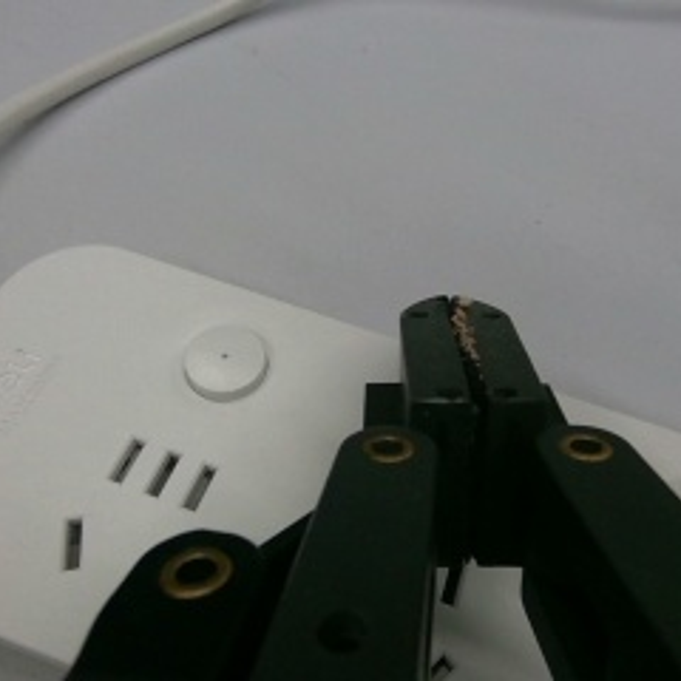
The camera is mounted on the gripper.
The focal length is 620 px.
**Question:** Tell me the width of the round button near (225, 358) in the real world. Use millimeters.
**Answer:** 15mm

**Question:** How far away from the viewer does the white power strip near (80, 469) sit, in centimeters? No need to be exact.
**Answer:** 10cm

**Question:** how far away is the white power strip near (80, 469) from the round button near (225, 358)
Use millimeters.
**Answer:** 29mm

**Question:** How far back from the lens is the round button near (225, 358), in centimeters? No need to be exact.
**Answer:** 11cm

